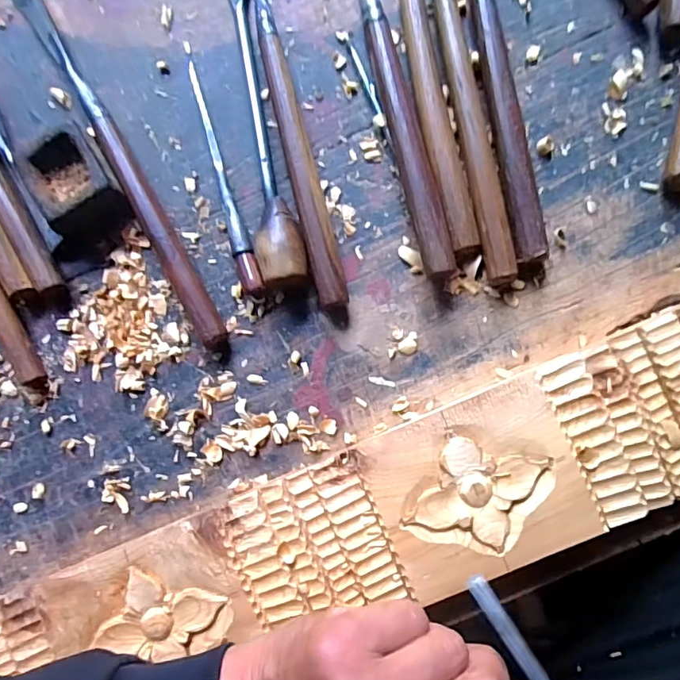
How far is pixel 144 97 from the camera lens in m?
0.347

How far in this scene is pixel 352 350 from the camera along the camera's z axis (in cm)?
31.9

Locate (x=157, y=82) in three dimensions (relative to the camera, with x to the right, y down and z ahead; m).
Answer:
(-0.113, -0.157, 0.348)

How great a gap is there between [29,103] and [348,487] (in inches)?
12.33

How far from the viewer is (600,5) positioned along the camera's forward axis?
33.2 centimetres

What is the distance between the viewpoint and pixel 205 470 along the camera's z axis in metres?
0.318

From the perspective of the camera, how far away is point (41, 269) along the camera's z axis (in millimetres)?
329

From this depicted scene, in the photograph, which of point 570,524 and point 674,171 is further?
point 674,171

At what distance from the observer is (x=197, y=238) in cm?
33.7

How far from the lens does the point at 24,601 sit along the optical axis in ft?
0.960

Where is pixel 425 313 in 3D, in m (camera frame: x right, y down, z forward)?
(0.053, -0.014, 0.318)

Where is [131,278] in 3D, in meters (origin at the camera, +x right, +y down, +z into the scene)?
(-0.130, -0.035, 0.332)

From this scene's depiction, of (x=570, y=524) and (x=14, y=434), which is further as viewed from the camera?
(x=14, y=434)

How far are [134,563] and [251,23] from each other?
0.330 m

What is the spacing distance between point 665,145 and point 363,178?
181 mm

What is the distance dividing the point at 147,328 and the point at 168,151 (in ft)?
0.366

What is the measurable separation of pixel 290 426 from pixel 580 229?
21.3 centimetres

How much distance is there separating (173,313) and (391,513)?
0.605 feet

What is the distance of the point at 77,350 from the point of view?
33.4 cm

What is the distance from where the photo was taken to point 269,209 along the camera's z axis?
32.0 centimetres
